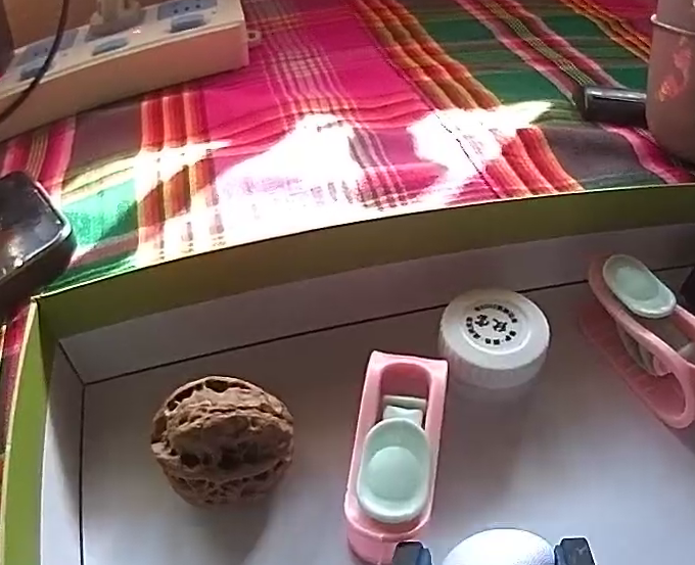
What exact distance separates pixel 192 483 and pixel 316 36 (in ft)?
0.920

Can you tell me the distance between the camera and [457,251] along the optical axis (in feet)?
0.538

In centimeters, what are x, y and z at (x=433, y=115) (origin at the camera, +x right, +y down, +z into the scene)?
(3.4, -7.2, 26.3)

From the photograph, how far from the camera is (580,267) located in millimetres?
175

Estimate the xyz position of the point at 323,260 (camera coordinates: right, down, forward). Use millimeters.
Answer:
(-6, -6, 157)

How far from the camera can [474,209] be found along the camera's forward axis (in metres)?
0.156

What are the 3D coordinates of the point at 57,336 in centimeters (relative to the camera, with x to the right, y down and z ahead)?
(-7.6, 1.1, 15.3)

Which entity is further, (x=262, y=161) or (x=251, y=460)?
(x=262, y=161)

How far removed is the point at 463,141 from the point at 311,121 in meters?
0.064

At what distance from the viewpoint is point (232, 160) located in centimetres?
24.0

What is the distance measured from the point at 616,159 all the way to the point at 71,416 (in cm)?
21.5

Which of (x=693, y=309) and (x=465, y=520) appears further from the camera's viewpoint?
(x=693, y=309)

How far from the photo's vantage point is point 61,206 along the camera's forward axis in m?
0.236

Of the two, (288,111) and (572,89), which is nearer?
(288,111)

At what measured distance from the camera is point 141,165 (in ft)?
0.816

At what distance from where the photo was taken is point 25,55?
31.3cm

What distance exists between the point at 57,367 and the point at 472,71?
0.776 feet

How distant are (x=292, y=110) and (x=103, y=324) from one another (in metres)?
0.144

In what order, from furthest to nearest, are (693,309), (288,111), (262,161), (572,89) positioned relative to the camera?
(572,89), (288,111), (262,161), (693,309)

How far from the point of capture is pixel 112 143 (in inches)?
10.56

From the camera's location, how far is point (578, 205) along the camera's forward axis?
0.161 metres

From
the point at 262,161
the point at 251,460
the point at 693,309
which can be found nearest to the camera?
the point at 251,460

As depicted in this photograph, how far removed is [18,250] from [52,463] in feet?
0.326
